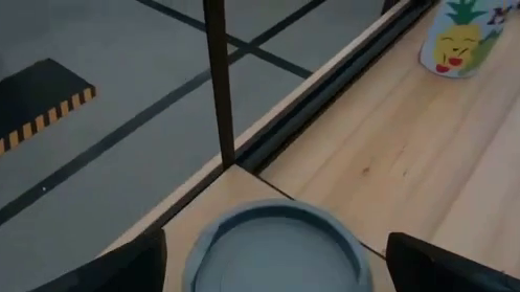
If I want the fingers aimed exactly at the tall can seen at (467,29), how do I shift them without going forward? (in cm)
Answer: Shift 18.7 centimeters right and 9.1 centimeters up.
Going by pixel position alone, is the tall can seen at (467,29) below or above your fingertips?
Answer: In the photo, the tall can seen at (467,29) is above the fingertips.
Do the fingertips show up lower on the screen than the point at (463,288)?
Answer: No.
